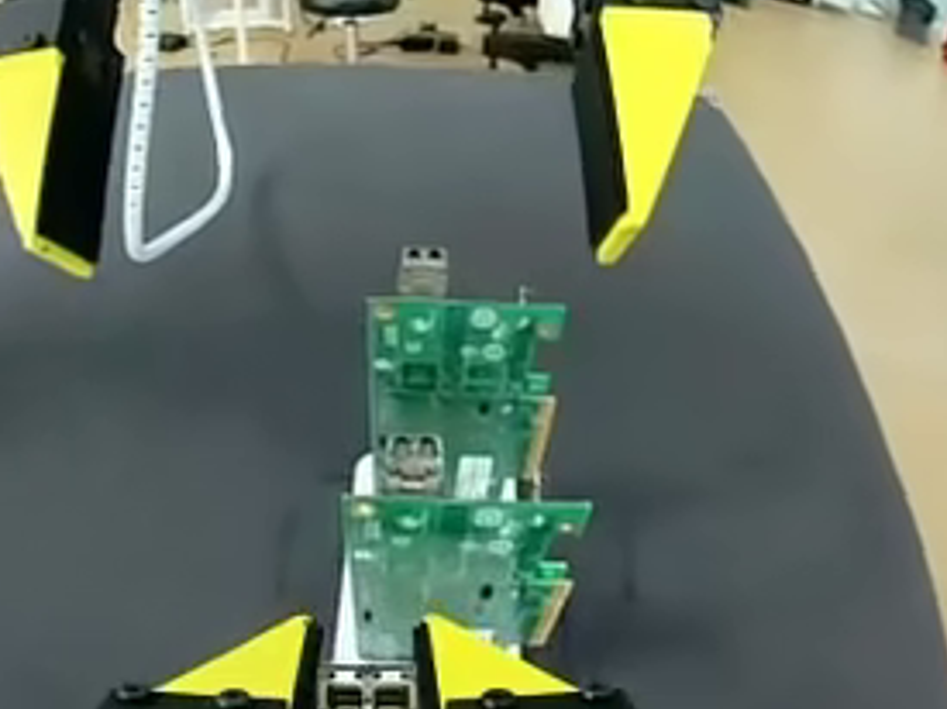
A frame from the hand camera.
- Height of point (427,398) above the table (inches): 3.9
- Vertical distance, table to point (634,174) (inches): 9.9
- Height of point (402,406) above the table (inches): 3.7
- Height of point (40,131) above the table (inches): 10.0
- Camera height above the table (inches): 11.9
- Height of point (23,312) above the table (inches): 0.0
